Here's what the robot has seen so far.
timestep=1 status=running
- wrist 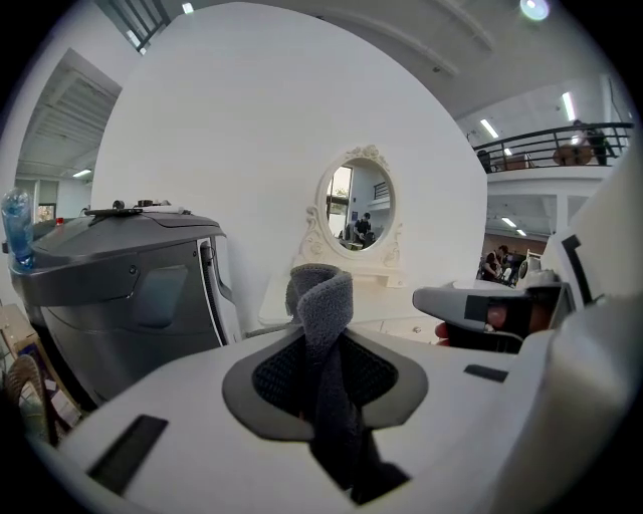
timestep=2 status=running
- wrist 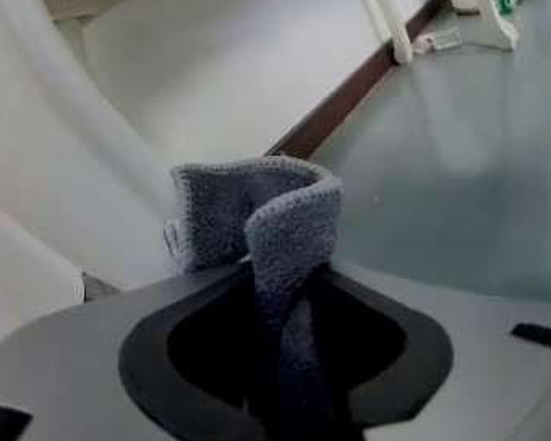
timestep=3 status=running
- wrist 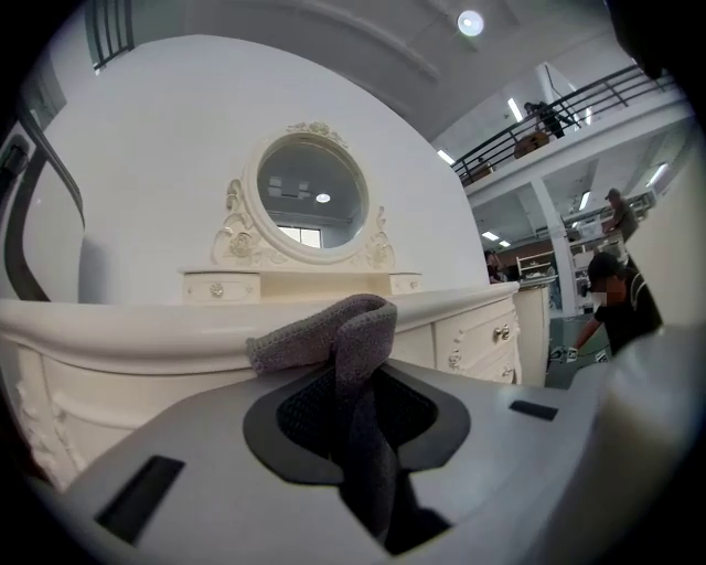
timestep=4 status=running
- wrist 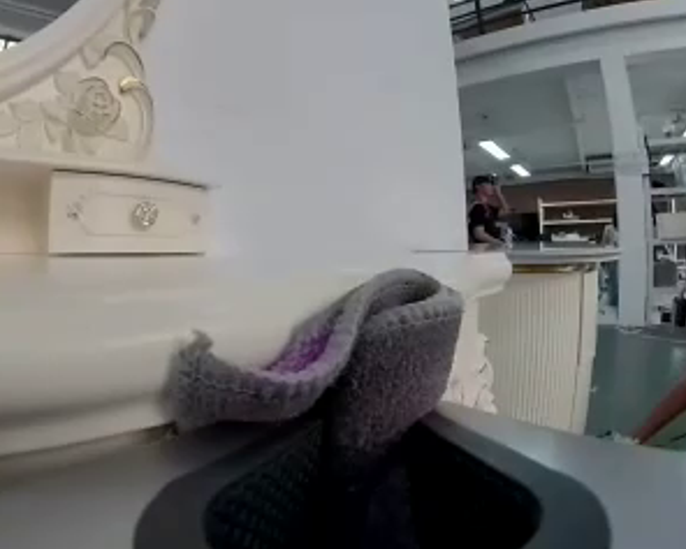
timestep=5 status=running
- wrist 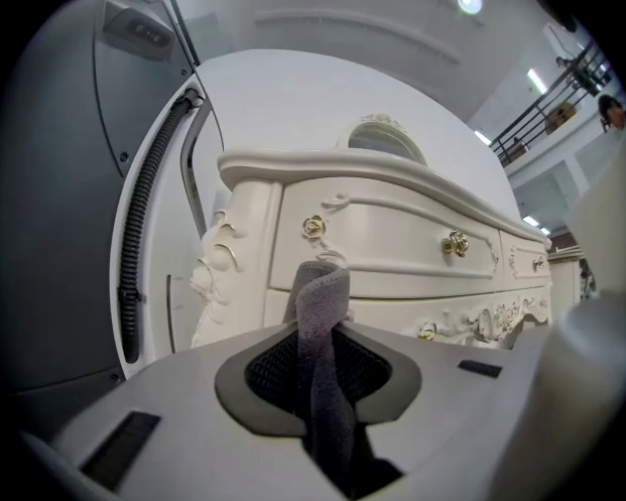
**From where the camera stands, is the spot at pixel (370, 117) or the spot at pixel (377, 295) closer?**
The spot at pixel (377, 295).

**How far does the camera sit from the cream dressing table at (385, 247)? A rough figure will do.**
13 centimeters.

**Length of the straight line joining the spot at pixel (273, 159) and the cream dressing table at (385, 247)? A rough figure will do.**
14 centimeters.

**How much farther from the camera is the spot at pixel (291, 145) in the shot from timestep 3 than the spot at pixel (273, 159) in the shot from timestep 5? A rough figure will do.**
45 centimeters.

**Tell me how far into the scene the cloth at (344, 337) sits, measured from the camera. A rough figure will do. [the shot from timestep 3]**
9 centimeters.

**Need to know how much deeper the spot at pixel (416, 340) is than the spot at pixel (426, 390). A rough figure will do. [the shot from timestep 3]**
10 centimeters.

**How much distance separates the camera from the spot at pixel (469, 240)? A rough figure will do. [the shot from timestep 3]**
128 centimeters.

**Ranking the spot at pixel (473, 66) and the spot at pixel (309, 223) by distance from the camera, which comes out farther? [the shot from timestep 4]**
The spot at pixel (473, 66).

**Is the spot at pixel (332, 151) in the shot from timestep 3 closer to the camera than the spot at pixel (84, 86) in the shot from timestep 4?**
No.

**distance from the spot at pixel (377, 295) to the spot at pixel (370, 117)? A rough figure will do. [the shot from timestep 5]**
103 centimeters.

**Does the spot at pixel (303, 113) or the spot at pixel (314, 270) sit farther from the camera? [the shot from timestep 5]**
The spot at pixel (303, 113).

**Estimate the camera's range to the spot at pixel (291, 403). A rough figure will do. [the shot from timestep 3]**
6 centimeters.

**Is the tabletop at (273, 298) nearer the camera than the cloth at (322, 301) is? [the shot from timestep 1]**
No.

